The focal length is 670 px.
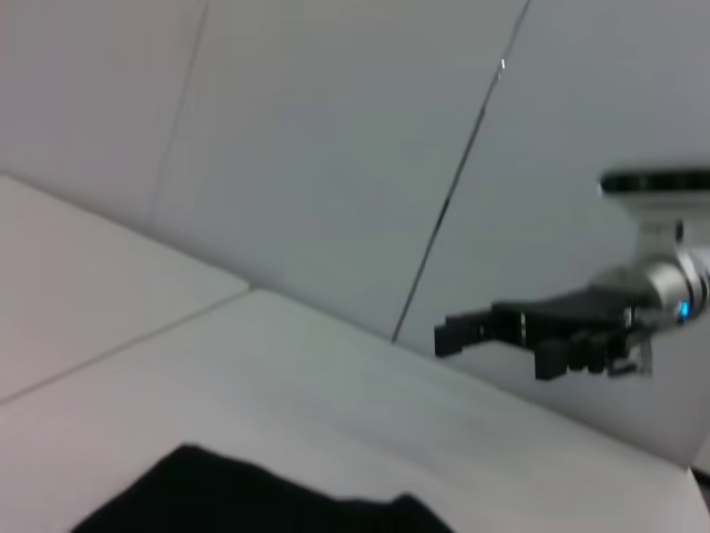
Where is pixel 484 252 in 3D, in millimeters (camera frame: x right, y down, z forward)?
(173, -23, 856)

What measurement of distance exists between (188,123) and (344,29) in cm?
25.0

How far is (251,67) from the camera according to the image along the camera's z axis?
89.1 cm

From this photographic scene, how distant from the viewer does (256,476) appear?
497mm

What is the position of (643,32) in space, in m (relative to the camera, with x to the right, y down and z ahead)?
(0.331, -0.266, 0.762)

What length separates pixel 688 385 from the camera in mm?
817

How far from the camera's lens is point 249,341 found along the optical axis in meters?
0.746

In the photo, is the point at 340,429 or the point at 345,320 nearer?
the point at 340,429

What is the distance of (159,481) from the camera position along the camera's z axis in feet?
1.521

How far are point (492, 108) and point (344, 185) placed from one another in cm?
20.9

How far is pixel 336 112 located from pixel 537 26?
10.26 inches

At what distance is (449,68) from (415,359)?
36.3 cm

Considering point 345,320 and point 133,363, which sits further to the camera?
point 345,320

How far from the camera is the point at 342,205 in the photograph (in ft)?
2.935

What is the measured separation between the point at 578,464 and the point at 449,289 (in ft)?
0.859

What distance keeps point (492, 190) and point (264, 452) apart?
0.454m

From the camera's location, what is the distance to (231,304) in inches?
32.73

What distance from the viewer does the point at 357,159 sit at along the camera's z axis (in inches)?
34.54

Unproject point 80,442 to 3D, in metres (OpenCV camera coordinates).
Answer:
(-0.191, 0.123, 0.488)

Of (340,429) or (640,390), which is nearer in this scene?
(340,429)

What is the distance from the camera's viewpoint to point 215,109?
91.5cm
